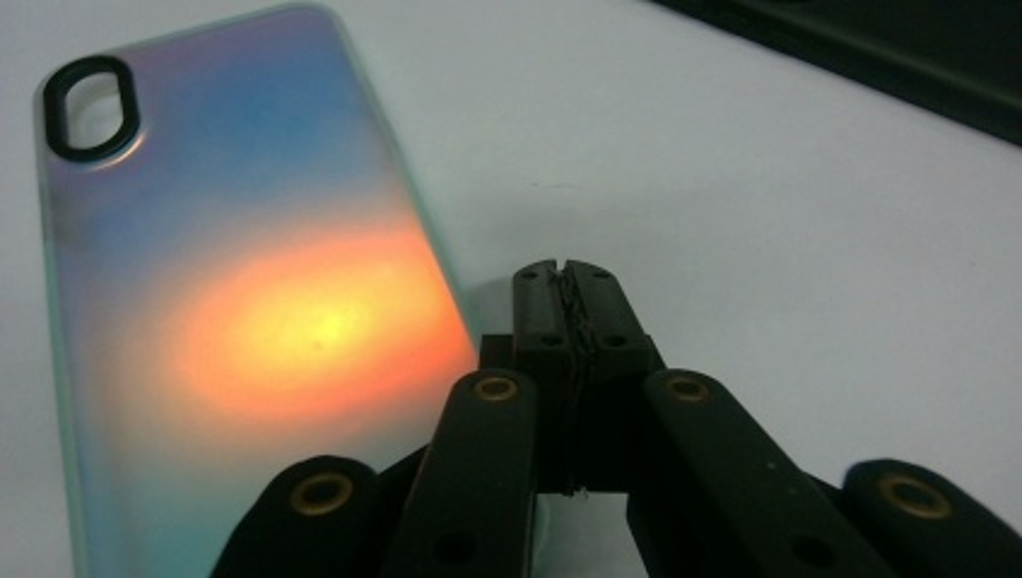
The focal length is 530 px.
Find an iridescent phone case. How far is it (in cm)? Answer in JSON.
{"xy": [263, 340], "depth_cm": 11.0}
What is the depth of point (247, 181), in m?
0.124
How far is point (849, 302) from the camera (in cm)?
12.0
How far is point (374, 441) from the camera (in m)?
0.103
